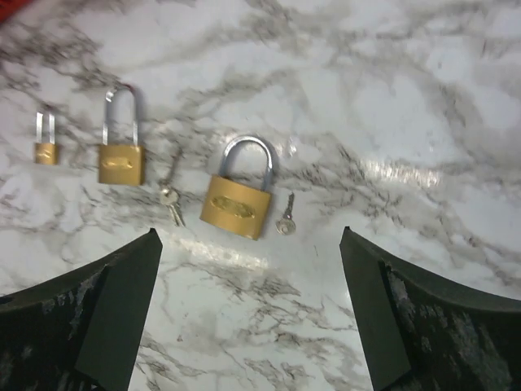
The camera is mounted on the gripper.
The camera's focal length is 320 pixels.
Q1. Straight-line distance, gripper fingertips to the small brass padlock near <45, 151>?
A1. 14.4in

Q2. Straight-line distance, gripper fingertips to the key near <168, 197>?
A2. 9.2in

